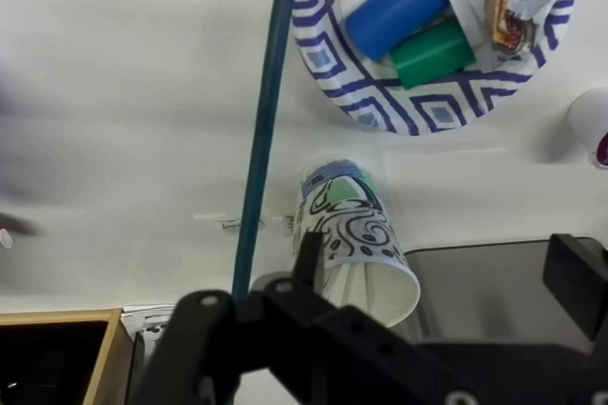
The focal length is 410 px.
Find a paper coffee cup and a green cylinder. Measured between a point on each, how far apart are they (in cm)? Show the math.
Paper coffee cup: pixel (358, 225), depth ≈ 25.0 cm
Green cylinder: pixel (432, 53), depth ≈ 24.2 cm
Offset in the image plane ≈ 11.0 cm
Depth offset = 25.0 - 24.2 = 0.8 cm
Distance = sqrt(offset in the image plane^2 + depth offset^2) = sqrt(11.0^2 + 0.8^2) = 11.0 cm
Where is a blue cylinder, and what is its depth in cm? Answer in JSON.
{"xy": [387, 25], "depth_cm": 22.8}
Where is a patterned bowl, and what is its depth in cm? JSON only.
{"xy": [443, 115], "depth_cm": 26.4}
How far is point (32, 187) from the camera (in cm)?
30.3
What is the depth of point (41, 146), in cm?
28.0
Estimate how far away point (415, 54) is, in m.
0.24
